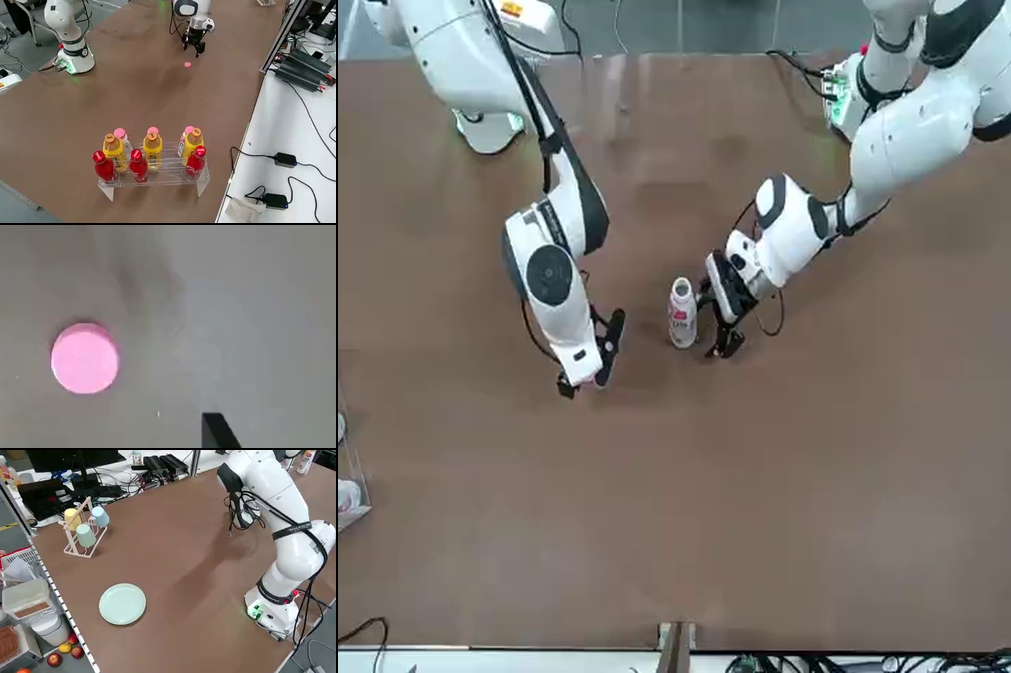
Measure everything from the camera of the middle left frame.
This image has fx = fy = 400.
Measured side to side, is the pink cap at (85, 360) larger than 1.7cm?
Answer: Yes
